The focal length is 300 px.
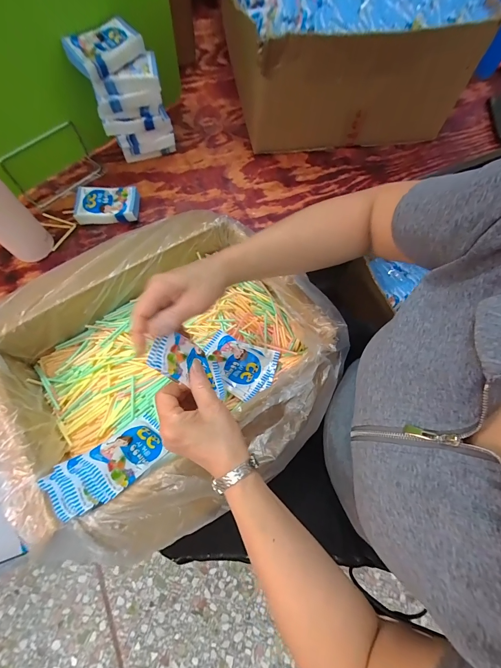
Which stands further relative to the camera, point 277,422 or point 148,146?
point 148,146

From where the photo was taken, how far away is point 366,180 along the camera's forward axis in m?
0.64

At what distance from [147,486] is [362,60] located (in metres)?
0.71

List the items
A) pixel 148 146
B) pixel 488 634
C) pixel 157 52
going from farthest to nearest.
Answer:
pixel 157 52 → pixel 148 146 → pixel 488 634

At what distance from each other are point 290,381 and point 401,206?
227 millimetres

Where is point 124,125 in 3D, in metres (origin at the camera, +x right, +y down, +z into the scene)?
(-0.235, -0.388, 0.554)

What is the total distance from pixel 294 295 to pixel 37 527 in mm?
411

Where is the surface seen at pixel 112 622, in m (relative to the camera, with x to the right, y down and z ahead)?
(-0.389, 0.810, 0.837)

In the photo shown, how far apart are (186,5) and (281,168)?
0.53 m

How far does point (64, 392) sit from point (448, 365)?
0.49 m

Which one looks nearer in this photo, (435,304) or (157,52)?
(435,304)

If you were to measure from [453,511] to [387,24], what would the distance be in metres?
0.86

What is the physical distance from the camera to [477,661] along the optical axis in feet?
0.54

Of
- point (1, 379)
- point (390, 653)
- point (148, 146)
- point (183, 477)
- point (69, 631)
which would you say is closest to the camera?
point (390, 653)

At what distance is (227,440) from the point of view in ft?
0.95

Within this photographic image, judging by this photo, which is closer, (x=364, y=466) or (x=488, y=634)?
(x=488, y=634)

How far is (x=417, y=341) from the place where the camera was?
251 mm

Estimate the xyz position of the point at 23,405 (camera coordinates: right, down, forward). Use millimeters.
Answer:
(-290, 91, 381)

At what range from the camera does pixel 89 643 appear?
32.18 inches

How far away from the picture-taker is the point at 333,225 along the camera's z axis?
351mm

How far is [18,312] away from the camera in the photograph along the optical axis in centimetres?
41.2

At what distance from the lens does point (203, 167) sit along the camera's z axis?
2.106ft

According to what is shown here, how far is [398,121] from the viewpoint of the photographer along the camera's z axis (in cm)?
63.3
